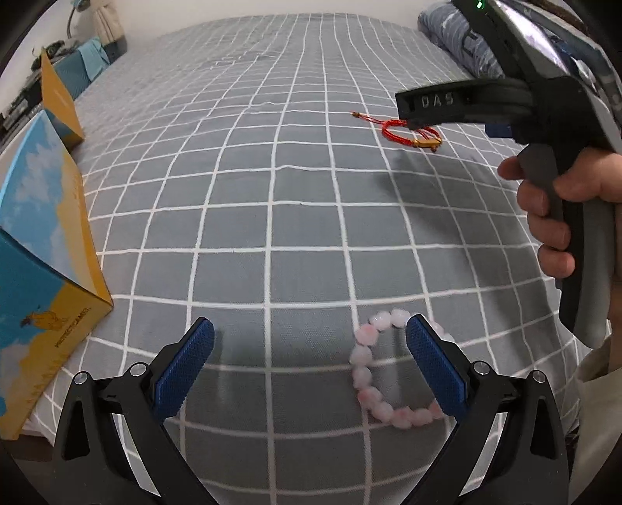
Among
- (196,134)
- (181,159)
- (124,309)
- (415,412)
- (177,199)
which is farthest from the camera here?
(196,134)

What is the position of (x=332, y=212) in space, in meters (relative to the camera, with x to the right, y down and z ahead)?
(0.017, -0.030, 0.168)

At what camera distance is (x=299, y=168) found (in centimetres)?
18.7

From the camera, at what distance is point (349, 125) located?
229 mm

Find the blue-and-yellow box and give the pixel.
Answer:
[42, 249]

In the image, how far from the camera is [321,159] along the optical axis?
0.194 m

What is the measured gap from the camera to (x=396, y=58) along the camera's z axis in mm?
465

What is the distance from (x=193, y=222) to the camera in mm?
160

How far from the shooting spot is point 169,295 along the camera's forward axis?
134mm

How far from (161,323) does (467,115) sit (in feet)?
0.711

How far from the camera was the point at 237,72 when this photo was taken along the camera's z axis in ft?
1.130

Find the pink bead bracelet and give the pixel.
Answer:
[383,388]

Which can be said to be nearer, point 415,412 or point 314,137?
point 415,412

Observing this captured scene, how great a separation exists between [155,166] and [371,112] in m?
0.254

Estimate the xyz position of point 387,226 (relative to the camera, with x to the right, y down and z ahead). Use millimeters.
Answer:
(56, -20, 165)

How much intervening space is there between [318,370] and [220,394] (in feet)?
0.183

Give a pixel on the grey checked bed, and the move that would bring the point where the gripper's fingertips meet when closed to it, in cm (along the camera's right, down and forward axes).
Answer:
(272, 175), offset (-2.9, -9.9, 5.3)

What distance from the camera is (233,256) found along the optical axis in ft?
0.487

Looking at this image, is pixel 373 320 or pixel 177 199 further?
pixel 177 199

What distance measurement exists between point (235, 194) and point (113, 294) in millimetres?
124
